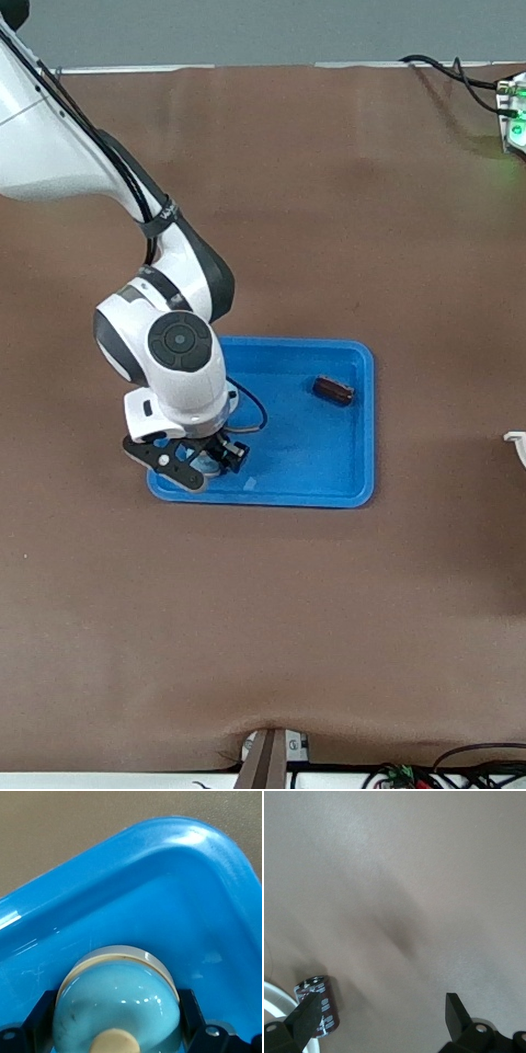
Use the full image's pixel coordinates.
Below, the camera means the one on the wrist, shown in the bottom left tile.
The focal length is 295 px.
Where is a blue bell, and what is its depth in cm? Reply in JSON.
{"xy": [117, 1007], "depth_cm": 11.8}
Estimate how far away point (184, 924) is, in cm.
15.2
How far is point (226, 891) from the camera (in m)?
0.12
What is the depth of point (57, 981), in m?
0.15
